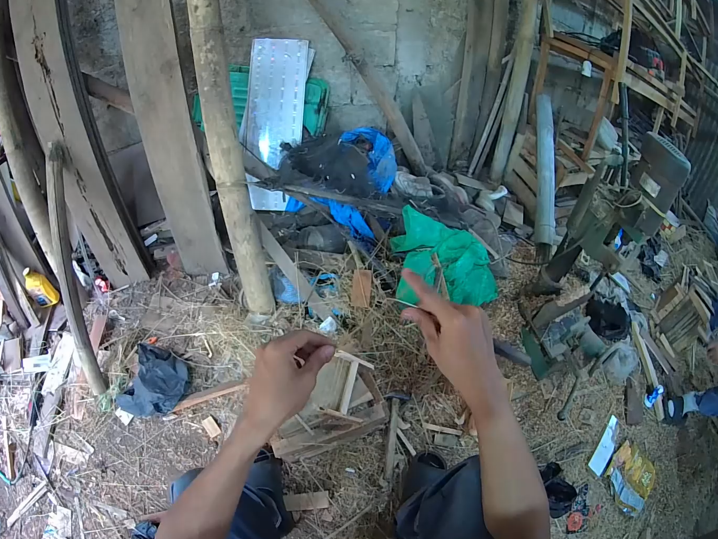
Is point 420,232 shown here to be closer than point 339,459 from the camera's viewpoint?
No

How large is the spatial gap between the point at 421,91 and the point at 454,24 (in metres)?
0.381

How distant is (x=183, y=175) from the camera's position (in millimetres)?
840

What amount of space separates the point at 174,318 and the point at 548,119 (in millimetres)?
1709

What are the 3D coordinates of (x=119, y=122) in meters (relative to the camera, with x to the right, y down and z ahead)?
(-0.961, -0.611, 0.961)

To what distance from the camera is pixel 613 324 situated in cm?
93.9

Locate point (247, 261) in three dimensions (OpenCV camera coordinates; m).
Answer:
(-0.304, -0.021, 0.854)

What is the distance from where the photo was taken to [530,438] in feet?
2.570

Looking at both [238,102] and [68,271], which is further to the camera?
[238,102]

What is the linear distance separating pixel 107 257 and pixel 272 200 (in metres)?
0.670

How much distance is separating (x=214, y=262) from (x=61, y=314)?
685 millimetres

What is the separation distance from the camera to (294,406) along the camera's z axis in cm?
29.7

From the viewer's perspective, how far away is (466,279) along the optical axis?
949 mm

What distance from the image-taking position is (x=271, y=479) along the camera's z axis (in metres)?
0.651

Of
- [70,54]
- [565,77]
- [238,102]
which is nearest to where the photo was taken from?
[70,54]

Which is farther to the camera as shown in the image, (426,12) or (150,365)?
(426,12)

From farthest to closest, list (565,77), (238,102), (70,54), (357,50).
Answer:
(565,77), (238,102), (357,50), (70,54)

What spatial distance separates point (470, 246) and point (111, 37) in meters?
1.512

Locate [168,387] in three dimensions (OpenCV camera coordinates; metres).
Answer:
(-0.522, 0.336, 0.749)

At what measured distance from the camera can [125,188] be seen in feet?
3.317

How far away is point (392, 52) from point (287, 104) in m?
0.530

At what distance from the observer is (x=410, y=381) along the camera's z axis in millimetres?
865

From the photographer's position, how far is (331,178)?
101.2cm
